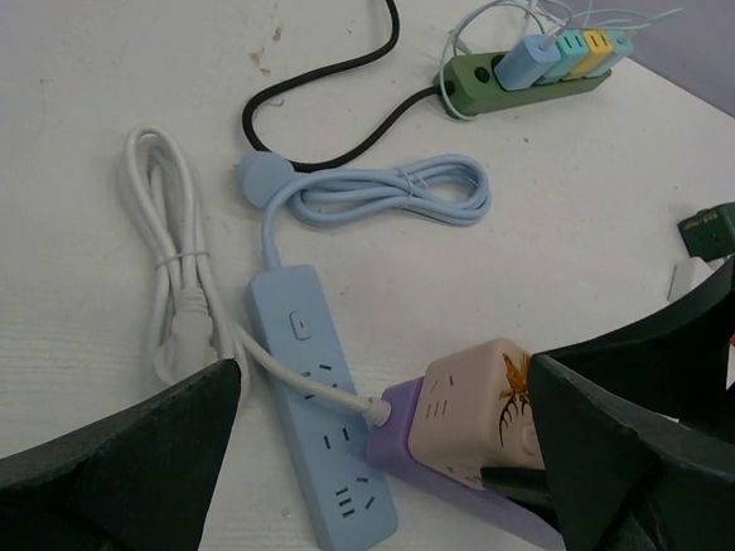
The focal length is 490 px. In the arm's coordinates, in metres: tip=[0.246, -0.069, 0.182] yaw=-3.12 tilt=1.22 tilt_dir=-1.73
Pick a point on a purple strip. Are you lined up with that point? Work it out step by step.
Purple strip: at (387, 449)
Where the gripper would land if lowered vertically: (261, 409)
Error right in the picture ≈ 0.056 m
Error up in the picture ≈ -0.023 m
Picture right, in the arm's axes = (cos(yaw), sin(yaw)) = (cos(-3.12), sin(-3.12)) = (-1.000, -0.022)
Picture up, in the arm's axes = (-sin(yaw), cos(yaw)) = (0.022, -1.000)
Move = error right * picture right + error up * picture up = 0.056 * (-1.000, -0.022) + (-0.023) * (0.022, -1.000) = (-0.057, 0.022) m
Target = tip + move = (0.246, -0.069) + (-0.057, 0.022) = (0.189, -0.047) m
Distance to move = sqrt((-0.057)^2 + 0.022^2) = 0.061 m
Lined up (within 0.02 m)? 0.061 >= 0.02, so no
